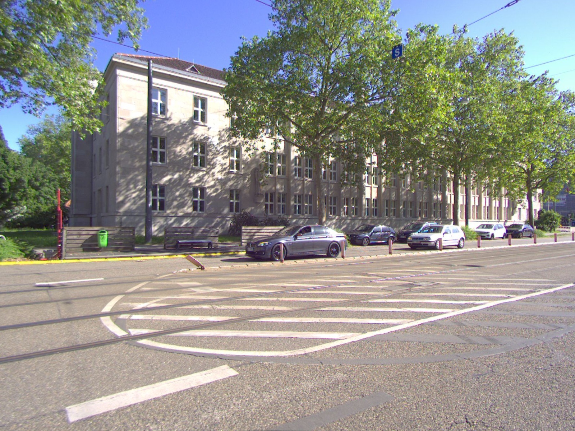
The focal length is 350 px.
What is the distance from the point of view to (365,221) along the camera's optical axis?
39.8m

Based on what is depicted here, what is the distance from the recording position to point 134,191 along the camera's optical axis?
82.6 ft

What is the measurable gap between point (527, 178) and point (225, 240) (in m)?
42.4

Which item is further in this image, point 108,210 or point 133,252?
point 108,210

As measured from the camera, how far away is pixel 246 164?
30774 mm

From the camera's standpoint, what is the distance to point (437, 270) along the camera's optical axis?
1102 cm

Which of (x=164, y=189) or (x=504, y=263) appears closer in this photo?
(x=504, y=263)

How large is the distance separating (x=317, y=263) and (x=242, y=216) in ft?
51.3

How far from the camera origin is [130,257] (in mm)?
15232

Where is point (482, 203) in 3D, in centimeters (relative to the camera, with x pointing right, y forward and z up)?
(3036, 5659, 178)

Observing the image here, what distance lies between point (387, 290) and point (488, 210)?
5770cm

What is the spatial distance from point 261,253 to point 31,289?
8158mm

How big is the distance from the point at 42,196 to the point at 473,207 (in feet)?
223

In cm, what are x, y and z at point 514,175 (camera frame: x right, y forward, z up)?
(2860, 4594, 492)

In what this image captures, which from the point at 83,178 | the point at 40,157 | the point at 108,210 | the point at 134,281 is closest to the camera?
the point at 134,281

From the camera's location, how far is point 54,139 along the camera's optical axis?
209 ft

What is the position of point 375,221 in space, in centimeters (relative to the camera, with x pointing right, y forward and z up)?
(990, 4073, -66)

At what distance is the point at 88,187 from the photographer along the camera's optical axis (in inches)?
1339

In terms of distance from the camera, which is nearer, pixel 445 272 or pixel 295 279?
pixel 295 279

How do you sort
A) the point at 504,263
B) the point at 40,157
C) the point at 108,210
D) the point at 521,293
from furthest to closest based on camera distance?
the point at 40,157 > the point at 108,210 > the point at 504,263 > the point at 521,293

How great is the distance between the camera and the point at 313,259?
13441mm

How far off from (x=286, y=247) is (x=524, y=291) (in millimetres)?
8511

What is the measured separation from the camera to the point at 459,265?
12.3m
